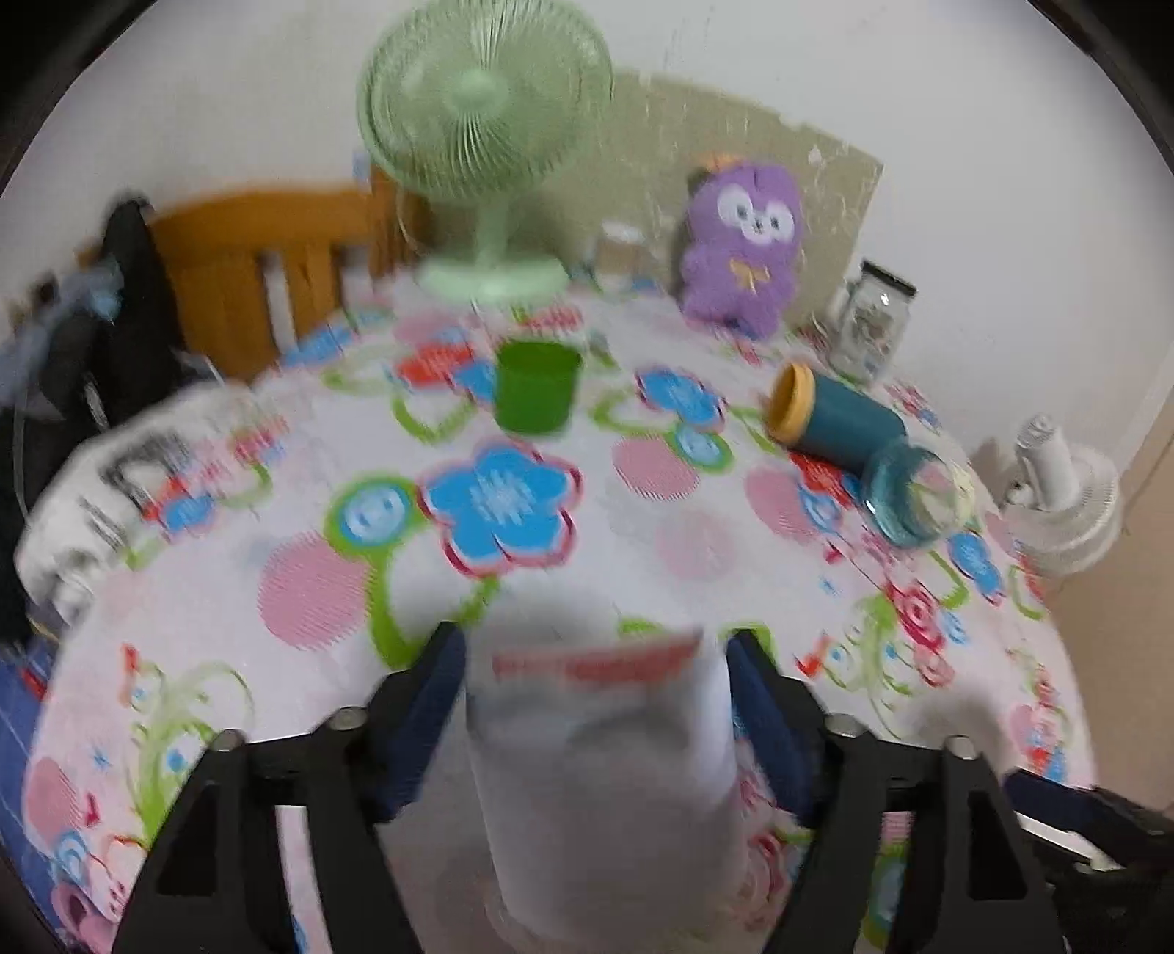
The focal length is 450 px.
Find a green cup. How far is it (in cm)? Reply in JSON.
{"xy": [552, 385], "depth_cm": 24.6}
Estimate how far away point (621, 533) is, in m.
0.230
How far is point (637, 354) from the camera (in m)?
0.376
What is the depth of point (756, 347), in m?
0.448
